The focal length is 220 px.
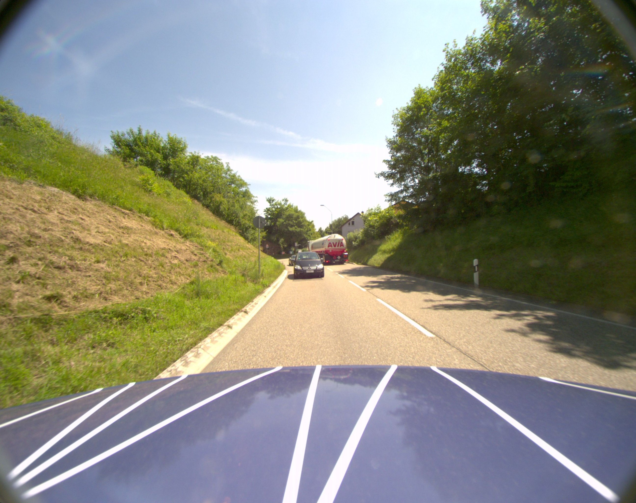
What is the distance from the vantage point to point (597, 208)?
24.9 feet

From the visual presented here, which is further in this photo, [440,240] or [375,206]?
[375,206]

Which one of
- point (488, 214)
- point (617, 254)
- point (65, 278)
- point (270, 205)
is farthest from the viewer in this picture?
point (270, 205)

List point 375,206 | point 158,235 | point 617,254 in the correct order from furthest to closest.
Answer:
point 375,206
point 158,235
point 617,254

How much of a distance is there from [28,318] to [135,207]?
268 inches

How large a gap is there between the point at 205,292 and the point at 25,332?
3.29m

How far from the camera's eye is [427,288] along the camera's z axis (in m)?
9.13

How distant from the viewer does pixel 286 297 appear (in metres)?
8.26

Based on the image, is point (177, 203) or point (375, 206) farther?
point (375, 206)

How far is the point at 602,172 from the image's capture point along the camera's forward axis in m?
8.08

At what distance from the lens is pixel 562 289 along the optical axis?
20.7ft

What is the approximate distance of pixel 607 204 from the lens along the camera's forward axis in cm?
741

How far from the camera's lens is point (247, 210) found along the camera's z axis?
28.5 meters

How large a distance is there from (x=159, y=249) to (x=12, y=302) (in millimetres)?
4415

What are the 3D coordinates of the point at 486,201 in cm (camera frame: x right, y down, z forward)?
(998, -315, 1332)

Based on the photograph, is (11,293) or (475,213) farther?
(475,213)

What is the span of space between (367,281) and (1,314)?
11.0 meters

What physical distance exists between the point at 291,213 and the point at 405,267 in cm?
4223

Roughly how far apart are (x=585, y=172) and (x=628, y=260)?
15.9 feet

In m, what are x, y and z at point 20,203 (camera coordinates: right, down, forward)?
(-6.68, -1.12, 4.99)

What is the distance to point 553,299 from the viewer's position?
629 cm

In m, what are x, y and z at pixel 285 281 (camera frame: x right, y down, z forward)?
(-1.94, 1.57, 12.95)

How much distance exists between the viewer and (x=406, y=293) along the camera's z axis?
8305mm
